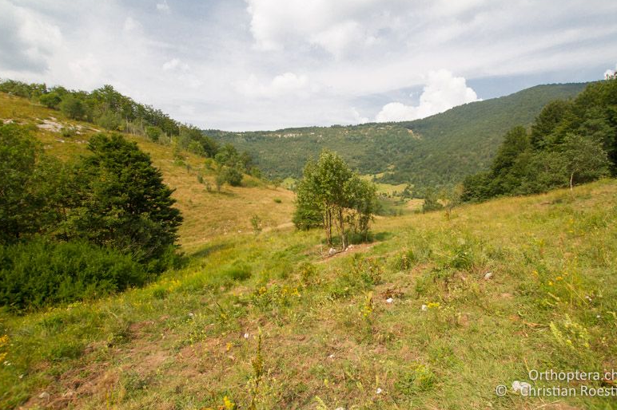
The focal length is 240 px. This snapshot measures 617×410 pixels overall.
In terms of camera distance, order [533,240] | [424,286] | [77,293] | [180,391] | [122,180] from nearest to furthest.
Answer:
1. [180,391]
2. [424,286]
3. [533,240]
4. [77,293]
5. [122,180]

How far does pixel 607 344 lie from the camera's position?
111 inches

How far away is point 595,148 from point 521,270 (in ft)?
68.0

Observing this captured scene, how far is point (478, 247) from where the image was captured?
6820 millimetres

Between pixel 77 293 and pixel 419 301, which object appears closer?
pixel 419 301

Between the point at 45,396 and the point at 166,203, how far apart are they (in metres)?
18.0

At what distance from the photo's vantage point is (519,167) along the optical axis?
38.3m

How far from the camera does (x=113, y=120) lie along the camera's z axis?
63.4 metres

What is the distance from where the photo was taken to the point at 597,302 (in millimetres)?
3625

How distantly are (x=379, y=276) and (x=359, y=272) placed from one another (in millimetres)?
591

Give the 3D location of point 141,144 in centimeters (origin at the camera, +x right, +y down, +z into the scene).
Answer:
(-4230, -1531, 6060)

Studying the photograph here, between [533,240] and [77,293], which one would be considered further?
[77,293]

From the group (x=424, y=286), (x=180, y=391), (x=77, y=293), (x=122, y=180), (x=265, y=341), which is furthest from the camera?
(x=122, y=180)

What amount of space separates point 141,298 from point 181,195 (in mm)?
38519

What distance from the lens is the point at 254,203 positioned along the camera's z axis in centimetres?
4539

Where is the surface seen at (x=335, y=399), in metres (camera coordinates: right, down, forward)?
(0.35, 2.54, 3.14)

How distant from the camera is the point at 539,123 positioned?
42.2 meters

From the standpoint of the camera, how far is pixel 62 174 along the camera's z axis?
14.0 meters

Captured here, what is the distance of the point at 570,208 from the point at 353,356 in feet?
41.5

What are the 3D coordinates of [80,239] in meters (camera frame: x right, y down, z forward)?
(-12.28, 1.88, 12.92)

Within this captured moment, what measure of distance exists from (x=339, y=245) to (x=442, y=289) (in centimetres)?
849

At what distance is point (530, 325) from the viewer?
3.69 metres

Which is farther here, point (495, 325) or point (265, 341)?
point (265, 341)
